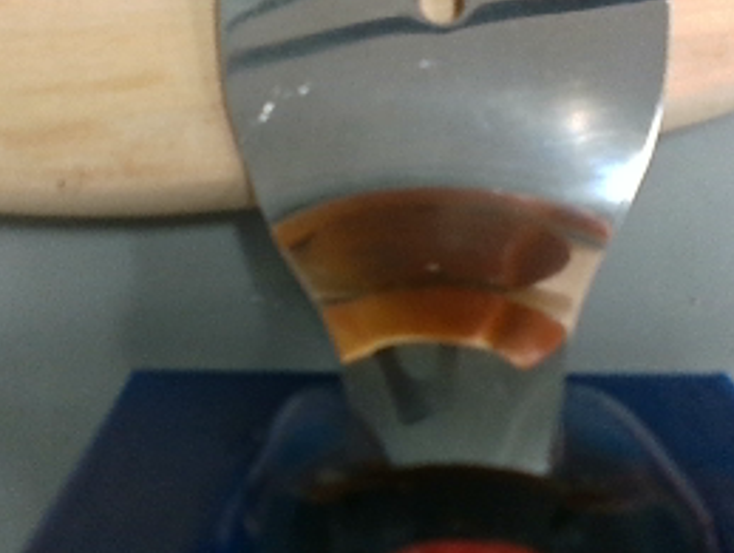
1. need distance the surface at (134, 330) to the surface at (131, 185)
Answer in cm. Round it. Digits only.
2
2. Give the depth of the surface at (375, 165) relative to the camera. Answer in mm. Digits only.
77
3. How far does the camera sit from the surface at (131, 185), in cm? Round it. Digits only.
8
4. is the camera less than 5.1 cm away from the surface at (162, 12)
Nope.
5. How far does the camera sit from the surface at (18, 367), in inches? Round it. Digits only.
4
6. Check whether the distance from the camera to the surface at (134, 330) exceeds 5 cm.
Yep.
